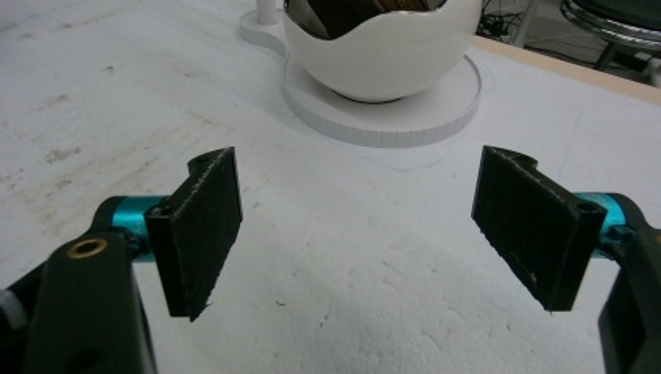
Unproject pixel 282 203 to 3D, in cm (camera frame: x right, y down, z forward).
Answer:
(-2.9, 1.0, 20.8)

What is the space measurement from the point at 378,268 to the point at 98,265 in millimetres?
139

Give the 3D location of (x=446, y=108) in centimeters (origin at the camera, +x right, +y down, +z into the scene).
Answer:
(8.8, -5.9, 25.5)

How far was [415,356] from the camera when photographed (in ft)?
0.50

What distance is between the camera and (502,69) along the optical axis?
1.037ft

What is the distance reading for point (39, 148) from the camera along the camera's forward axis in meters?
0.24

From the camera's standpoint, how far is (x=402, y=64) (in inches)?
8.25

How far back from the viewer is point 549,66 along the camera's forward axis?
354mm

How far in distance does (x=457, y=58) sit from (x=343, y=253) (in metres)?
0.15

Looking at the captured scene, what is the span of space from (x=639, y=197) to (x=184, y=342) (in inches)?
10.98

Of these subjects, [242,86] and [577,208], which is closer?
[577,208]

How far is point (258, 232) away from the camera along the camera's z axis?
19.4 cm

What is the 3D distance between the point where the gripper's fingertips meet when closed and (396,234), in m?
0.09

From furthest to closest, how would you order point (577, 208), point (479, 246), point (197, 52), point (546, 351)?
point (197, 52) > point (479, 246) > point (546, 351) > point (577, 208)

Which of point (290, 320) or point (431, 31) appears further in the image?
point (431, 31)

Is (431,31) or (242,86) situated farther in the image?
(242,86)

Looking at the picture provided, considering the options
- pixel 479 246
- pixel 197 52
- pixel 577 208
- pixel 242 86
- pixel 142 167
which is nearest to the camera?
pixel 577 208

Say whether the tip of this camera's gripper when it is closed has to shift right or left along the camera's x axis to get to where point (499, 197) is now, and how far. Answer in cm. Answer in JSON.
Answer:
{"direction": "right", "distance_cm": 4.1}

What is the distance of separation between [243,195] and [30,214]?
12.6 cm

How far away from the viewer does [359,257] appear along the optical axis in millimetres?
184

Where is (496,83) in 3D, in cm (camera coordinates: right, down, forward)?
(14.8, -9.2, 30.0)

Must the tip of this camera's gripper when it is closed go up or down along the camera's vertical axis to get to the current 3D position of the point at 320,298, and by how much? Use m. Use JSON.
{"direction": "down", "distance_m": 0.049}

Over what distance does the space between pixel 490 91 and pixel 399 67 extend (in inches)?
4.88

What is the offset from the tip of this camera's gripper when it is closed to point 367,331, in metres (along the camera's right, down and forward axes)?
(0.009, 0.061, 0.046)

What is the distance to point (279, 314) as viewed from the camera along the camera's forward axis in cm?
16.4

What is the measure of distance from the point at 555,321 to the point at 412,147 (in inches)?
5.24

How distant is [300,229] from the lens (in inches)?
7.71
